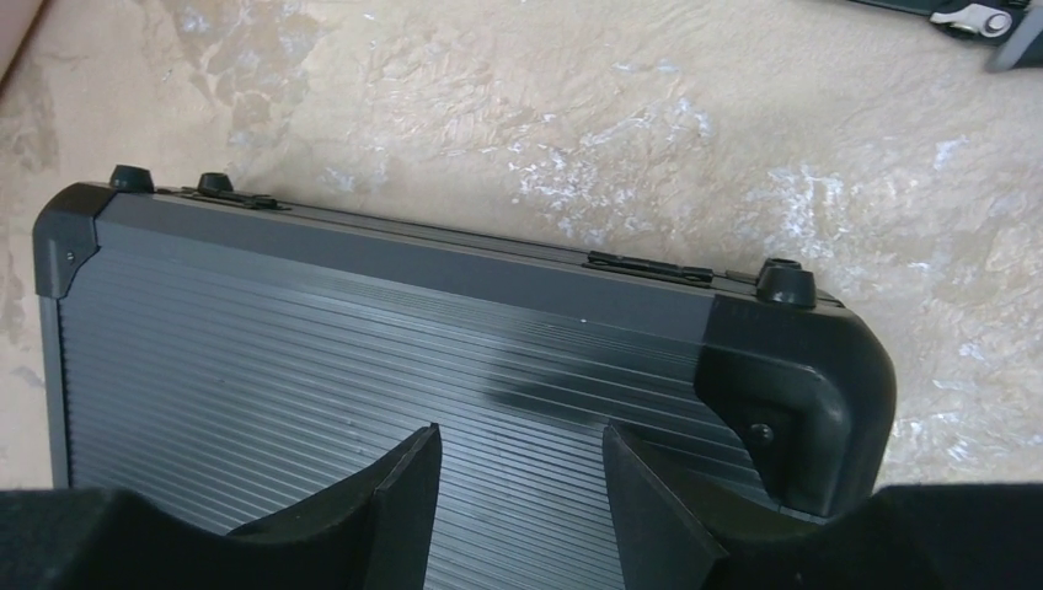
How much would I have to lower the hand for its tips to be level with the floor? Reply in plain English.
The tool tip's height over the floor is 11.2 cm.
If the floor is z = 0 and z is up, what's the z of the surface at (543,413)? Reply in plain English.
Measured up from the floor, the surface at (543,413) is at 9.8 cm.
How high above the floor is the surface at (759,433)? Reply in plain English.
The surface at (759,433) is 9.3 cm above the floor.
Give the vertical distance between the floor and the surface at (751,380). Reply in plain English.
The surface at (751,380) is 9.4 cm above the floor.
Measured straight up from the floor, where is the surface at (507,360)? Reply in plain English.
The surface at (507,360) is 9.8 cm above the floor.
